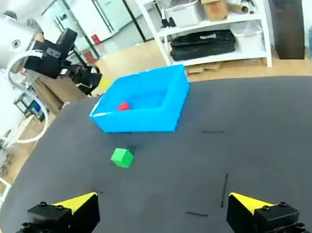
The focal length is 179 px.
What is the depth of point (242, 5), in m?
1.197
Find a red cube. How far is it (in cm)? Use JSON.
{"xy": [124, 105], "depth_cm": 47.1}
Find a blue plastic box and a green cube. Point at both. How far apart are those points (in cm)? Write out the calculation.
Blue plastic box: at (154, 111), depth ≈ 34.2 cm
Green cube: at (121, 157), depth ≈ 35.5 cm
Gap across the image ≈ 11.5 cm
Depth gap = 35.5 − 34.2 = 1.3 cm
Distance = √(gap across the image² + depth gap²) = √(11.5² + 1.3²) = 11.6 cm
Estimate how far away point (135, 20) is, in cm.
310.0
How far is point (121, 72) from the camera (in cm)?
267.3
